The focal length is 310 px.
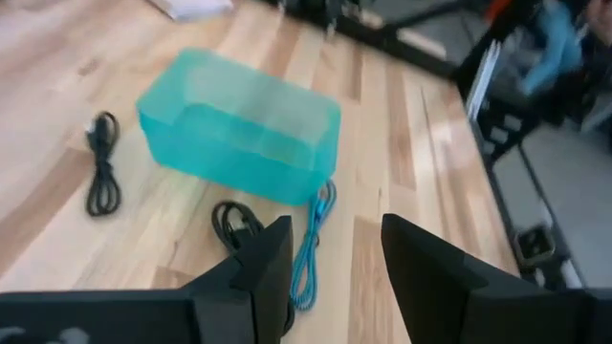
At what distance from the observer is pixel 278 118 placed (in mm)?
402

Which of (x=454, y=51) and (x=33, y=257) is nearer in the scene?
(x=33, y=257)

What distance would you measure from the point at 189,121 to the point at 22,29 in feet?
0.729

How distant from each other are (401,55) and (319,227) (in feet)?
1.648

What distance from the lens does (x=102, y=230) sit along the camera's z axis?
252 mm

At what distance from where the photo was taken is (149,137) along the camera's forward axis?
0.280 metres

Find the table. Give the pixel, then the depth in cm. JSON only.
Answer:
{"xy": [334, 238], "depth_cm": 32.7}

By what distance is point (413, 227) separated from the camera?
0.306 feet

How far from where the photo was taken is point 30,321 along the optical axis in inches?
1.43

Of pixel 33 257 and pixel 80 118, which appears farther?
pixel 80 118

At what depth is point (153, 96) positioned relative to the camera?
28.7 cm

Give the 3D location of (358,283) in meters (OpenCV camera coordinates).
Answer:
(0.048, 0.107, 0.304)

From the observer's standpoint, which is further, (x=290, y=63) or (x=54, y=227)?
(x=290, y=63)

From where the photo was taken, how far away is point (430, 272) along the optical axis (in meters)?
0.072

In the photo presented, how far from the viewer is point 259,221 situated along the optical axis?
0.301 m

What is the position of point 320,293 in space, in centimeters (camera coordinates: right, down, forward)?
(1.1, 10.9, 28.4)

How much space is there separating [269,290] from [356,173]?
34.2cm

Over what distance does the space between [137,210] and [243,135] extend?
5.79 inches
